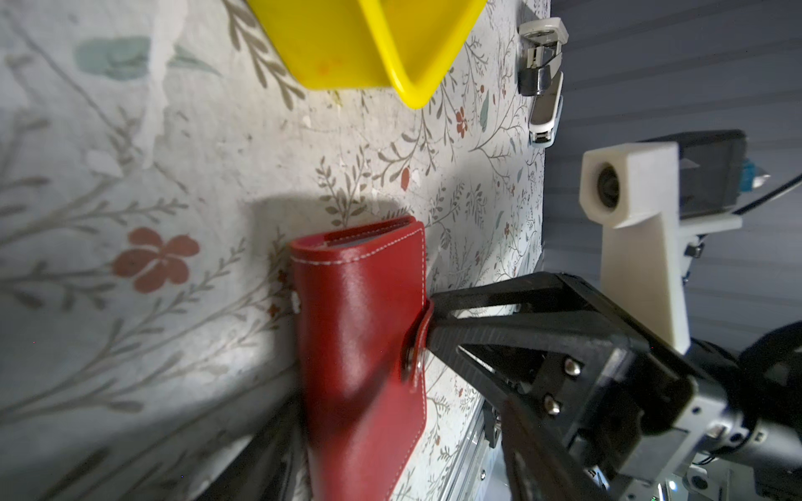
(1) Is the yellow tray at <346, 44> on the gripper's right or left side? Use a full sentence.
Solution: Relative to the gripper, the yellow tray at <346, 44> is on the left.
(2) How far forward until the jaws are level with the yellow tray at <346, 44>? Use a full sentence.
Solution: Along the tool axis, the yellow tray at <346, 44> sits beyond the tool tip by 0.5 inches.
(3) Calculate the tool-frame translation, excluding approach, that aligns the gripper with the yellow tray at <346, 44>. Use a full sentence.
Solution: The in-plane displacement from the gripper axis to the yellow tray at <346, 44> amounts to 0.5 inches to the left and 3.9 inches up.
